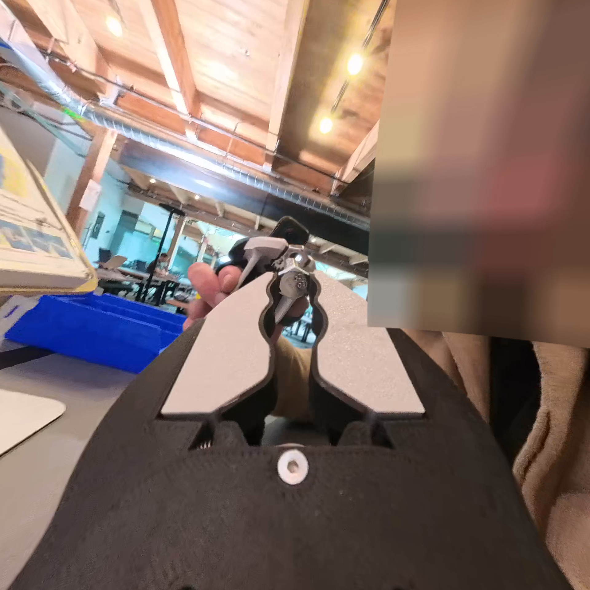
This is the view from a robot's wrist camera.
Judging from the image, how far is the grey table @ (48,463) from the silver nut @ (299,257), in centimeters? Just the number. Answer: 32.1
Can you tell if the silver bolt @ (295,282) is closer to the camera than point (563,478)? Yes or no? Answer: Yes.
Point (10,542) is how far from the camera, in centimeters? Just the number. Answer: 17.4
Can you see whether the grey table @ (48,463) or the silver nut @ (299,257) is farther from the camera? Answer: grey table
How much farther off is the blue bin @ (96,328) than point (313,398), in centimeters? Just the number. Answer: 39.2
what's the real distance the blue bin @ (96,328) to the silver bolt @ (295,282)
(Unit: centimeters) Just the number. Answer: 51.0
